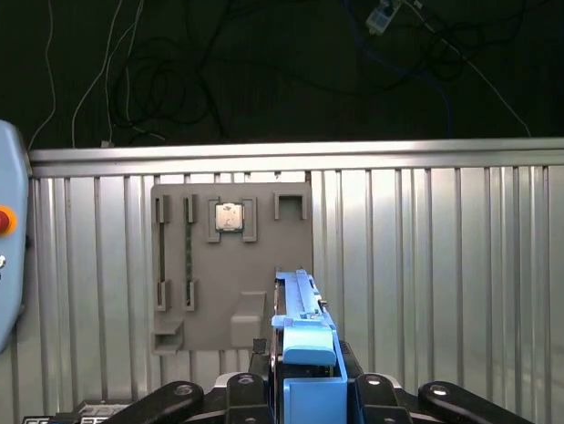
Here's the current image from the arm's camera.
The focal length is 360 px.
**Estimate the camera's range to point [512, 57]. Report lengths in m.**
1.33 m

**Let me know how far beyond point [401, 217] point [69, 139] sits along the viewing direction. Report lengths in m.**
0.84 m

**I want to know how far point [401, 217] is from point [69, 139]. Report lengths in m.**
1.29 m

